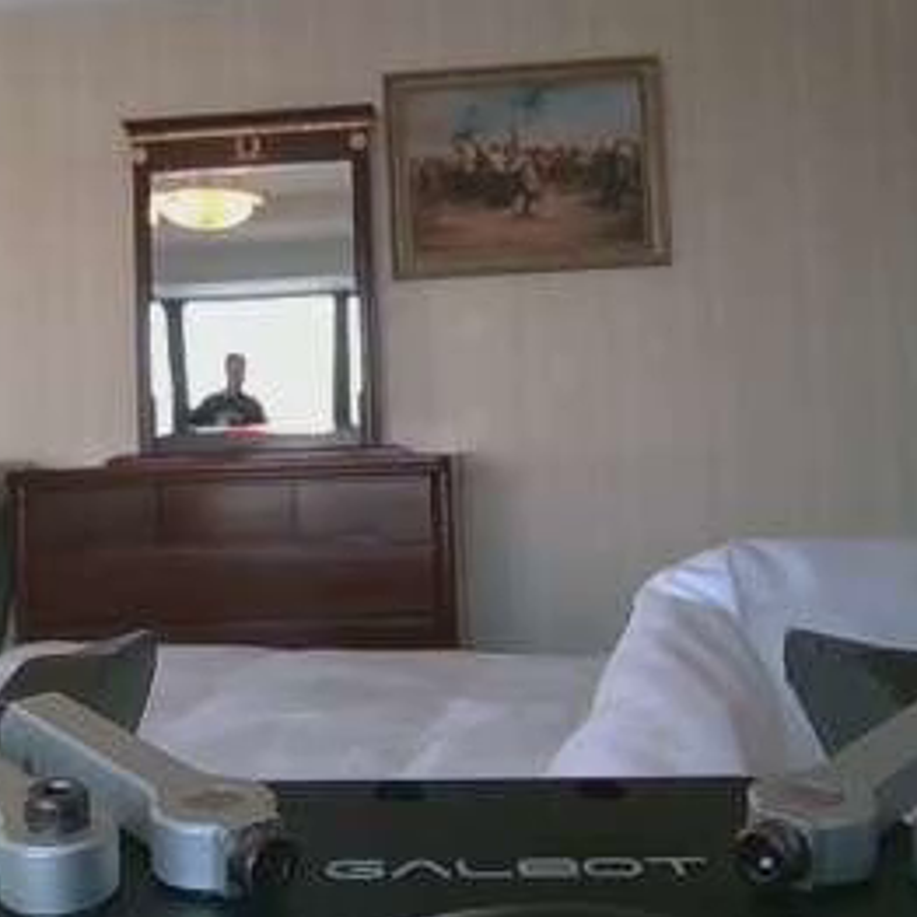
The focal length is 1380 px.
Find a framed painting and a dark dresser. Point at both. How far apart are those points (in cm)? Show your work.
Framed painting: pixel (526, 169), depth ≈ 390.5 cm
Dark dresser: pixel (278, 544), depth ≈ 345.5 cm
Gap in the image plane ≈ 119.5 cm
Depth gap = 390.5 - 345.5 = 45.0 cm
Straight-line distance = √(gap in the image plane² + depth gap²) = √(119.5² + 45.0²) = 127.7 cm
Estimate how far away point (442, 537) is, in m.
3.418
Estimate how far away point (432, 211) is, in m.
3.925
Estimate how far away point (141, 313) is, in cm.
395.7
